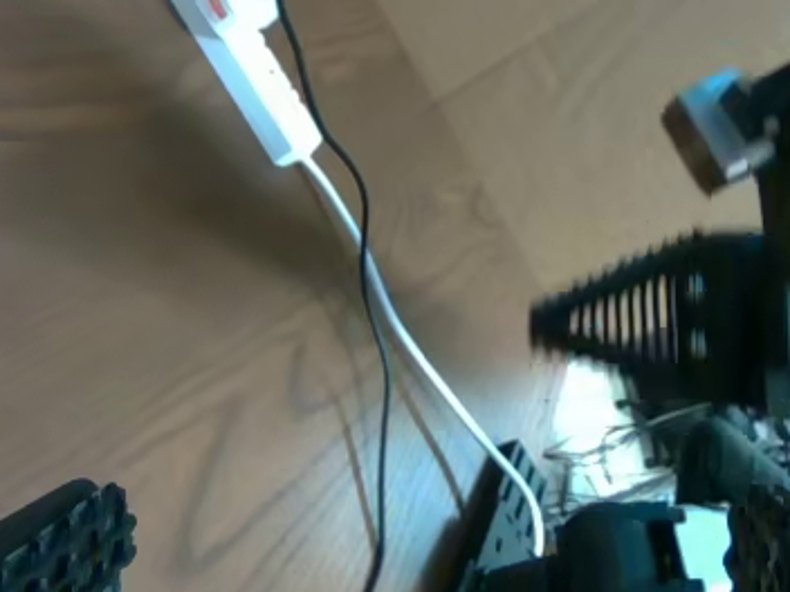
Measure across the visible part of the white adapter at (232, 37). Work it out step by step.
True span ≈ 6.7 cm
Edge pixels: (206, 55), (278, 9)
Span in the image = √((278 − 206)² + (55 − 9)²) = 85 px
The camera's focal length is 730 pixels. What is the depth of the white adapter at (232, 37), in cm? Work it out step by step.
Distance = focal length × true span ÷ span in the image = 730 × 6.7 ÷ 85 = 57.5 cm
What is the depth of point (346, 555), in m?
0.46
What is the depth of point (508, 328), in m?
0.87
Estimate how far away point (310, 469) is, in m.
0.47
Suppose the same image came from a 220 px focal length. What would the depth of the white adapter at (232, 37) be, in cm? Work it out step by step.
Distance = focal length × true span ÷ span in the image = 220 × 6.7 ÷ 85 = 17.3 cm
